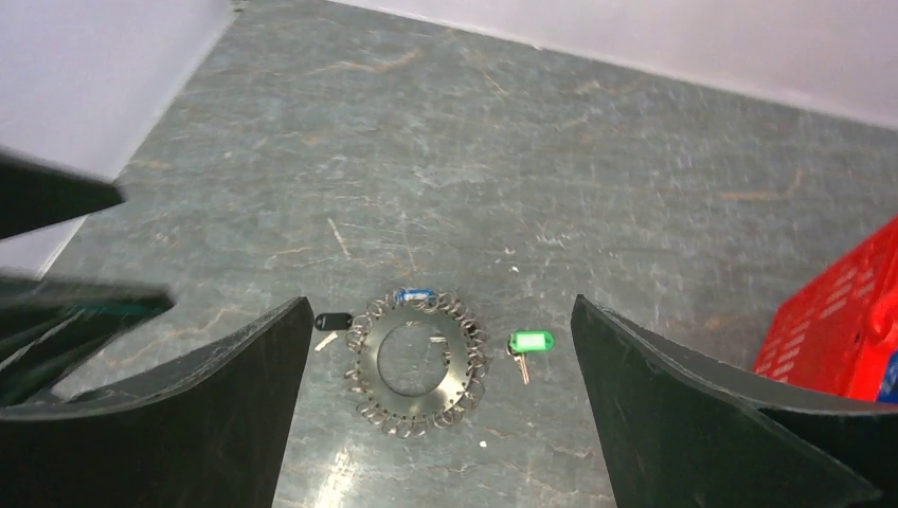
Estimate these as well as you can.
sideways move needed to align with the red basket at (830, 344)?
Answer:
Right 293 millimeters.
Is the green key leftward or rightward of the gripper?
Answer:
Right.
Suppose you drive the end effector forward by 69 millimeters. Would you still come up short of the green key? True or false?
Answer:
True.
